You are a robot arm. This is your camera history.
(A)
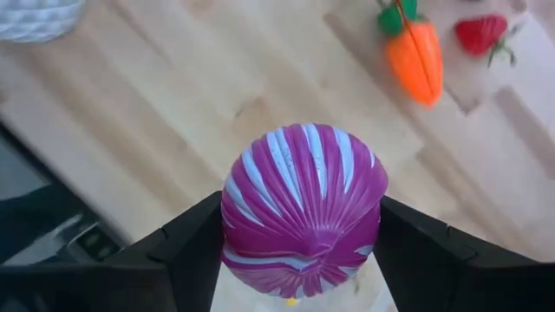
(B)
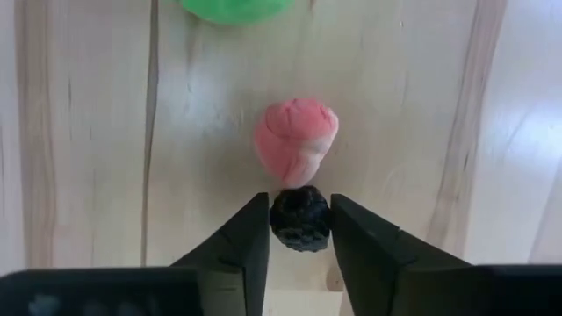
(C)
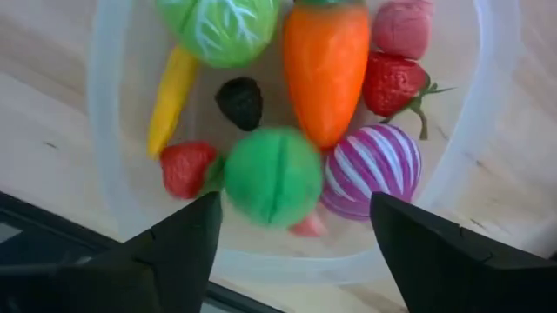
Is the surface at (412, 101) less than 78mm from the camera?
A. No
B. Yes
A

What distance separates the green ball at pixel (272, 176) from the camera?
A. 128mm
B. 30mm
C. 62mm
A

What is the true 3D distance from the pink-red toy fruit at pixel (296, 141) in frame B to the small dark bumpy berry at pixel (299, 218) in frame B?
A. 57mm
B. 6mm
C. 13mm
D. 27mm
D

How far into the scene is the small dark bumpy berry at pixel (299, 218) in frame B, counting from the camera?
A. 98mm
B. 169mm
A

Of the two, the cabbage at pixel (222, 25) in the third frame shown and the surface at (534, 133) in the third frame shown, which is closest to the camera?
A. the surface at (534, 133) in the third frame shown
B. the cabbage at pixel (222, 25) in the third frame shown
B

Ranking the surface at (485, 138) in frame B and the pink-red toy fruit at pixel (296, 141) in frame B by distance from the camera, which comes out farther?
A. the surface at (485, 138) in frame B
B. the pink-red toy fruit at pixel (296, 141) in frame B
A

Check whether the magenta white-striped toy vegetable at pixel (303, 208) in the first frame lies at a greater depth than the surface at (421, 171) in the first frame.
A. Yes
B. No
B

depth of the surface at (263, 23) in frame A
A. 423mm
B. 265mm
B

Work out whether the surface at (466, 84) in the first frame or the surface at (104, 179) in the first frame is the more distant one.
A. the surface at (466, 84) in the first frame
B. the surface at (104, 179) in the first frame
B

